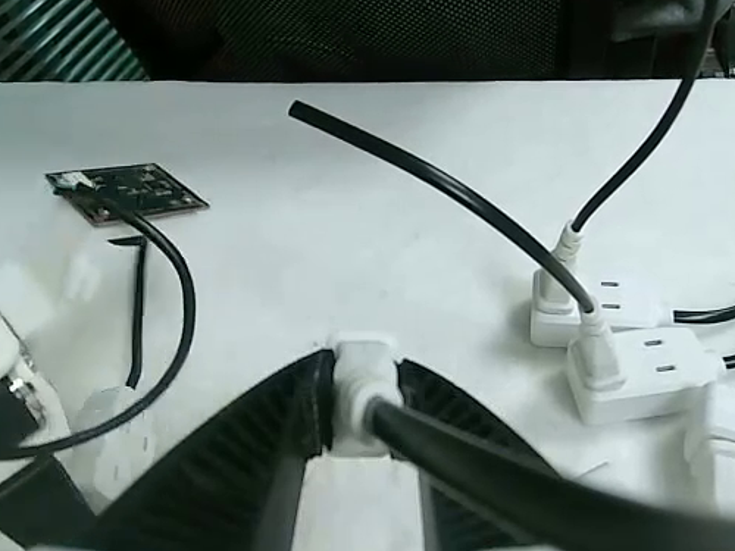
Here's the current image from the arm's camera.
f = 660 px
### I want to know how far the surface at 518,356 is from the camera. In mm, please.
roughly 277 millimeters

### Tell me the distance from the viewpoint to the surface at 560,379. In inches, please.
roughly 10.5 inches

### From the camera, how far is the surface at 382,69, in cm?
roughly 55.1 centimeters

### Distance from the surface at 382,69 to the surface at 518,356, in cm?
roughly 34.6 centimeters

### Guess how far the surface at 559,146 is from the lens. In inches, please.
roughly 14.2 inches

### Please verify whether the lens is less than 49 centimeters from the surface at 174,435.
yep

